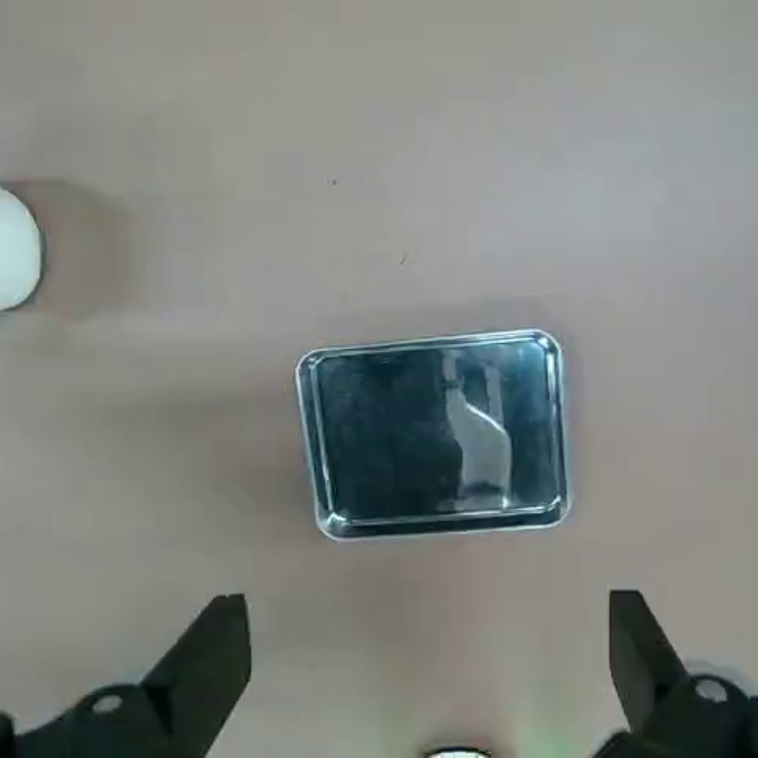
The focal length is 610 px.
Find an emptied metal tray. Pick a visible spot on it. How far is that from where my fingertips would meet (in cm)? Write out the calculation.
Where the fingertips would meet: pixel (434, 596), depth: about 15.6 cm
Emptied metal tray: pixel (436, 435), depth: about 62.8 cm
Forward = object depth - fingertip depth = 62.8 - 15.6 = 47.2 cm
Right of the fingertips: about -2.3 cm
Down from the fingertips: about 0.0 cm
Straight-line distance = sqrt(forward^2 + right^2 + down^2) = sqrt(47.2^2 + (-2.3)^2 + 0.0^2) = 47.3 cm
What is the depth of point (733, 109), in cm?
57.0
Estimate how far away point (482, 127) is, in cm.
58.4
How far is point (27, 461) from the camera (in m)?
0.66
